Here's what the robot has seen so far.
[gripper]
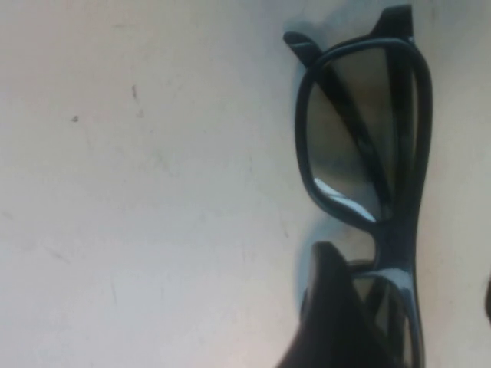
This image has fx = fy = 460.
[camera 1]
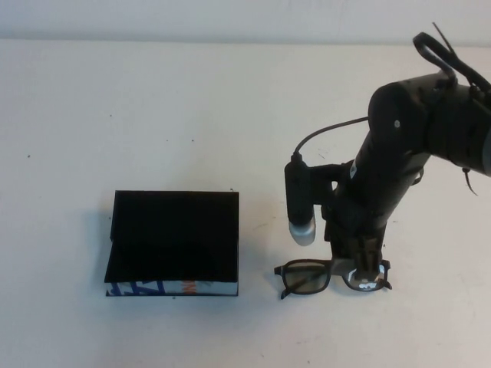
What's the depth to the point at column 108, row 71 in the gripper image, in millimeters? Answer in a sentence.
The image puts the point at column 108, row 71 in the gripper image at a depth of 169 mm.

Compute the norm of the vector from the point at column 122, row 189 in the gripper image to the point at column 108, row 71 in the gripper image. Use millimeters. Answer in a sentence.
The vector from the point at column 122, row 189 in the gripper image to the point at column 108, row 71 in the gripper image has a length of 43 mm.

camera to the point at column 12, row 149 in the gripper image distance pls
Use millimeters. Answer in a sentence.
Relative to the camera, the point at column 12, row 149 in the gripper image sits at a depth of 175 mm.

